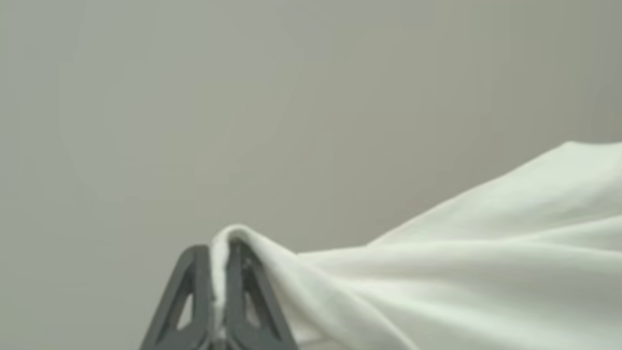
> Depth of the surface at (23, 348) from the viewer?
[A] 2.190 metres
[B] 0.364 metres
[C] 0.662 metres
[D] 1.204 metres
[B] 0.364 metres
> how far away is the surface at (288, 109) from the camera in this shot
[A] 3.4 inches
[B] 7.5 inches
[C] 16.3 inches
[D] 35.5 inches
[C] 16.3 inches
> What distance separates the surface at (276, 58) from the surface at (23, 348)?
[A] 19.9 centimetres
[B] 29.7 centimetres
[B] 29.7 centimetres
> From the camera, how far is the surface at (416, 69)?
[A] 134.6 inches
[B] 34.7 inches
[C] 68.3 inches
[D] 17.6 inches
[D] 17.6 inches
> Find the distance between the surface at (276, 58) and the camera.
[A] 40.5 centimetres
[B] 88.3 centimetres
[A] 40.5 centimetres
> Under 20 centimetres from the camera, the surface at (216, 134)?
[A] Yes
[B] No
[B] No
